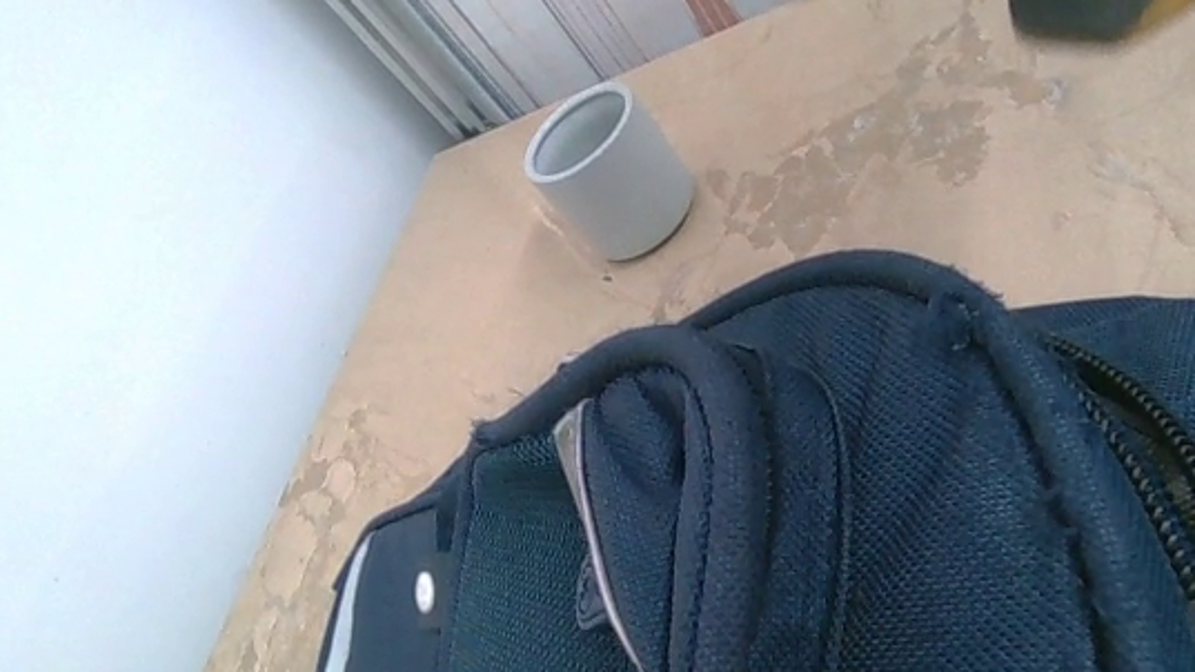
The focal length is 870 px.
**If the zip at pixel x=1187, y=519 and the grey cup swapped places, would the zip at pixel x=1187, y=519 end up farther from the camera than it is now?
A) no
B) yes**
B) yes

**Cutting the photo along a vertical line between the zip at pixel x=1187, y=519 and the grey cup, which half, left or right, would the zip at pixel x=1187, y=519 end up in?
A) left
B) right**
B) right

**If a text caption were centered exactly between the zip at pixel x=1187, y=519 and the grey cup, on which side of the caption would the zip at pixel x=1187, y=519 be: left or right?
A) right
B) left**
A) right

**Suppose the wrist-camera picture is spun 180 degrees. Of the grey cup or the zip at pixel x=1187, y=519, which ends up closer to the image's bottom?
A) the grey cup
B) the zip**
A) the grey cup

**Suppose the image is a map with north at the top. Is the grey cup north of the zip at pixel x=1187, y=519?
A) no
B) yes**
B) yes

